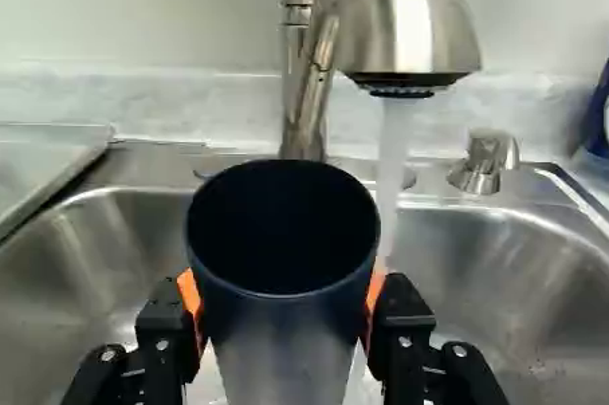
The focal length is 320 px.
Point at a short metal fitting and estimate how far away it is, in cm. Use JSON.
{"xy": [486, 162], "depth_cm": 34.0}
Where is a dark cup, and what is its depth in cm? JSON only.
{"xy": [285, 358], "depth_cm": 11.3}
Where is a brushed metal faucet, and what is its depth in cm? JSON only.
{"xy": [403, 12], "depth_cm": 11.2}
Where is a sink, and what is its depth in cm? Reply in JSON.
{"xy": [550, 318], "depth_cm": 31.7}
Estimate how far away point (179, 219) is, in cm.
37.8
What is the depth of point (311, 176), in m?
0.161
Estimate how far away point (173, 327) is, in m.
0.124
